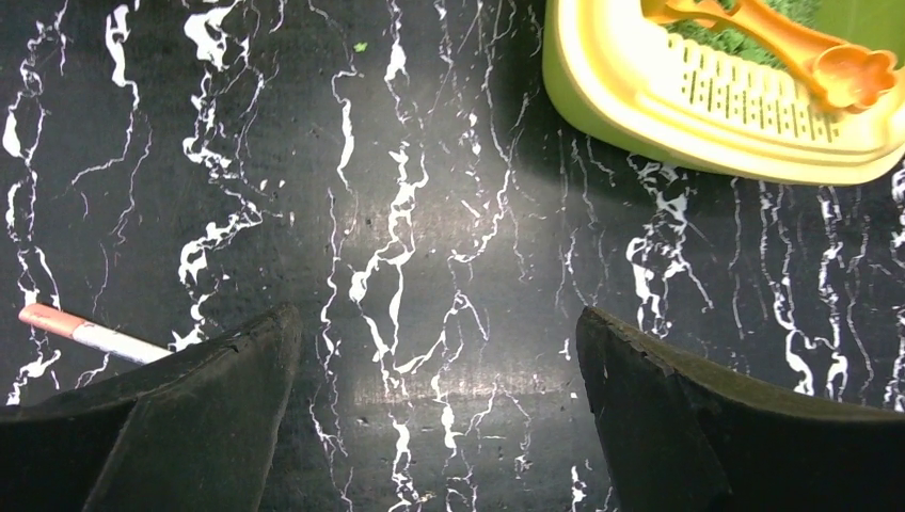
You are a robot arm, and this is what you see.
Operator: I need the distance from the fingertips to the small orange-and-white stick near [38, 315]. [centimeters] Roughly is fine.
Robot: 26
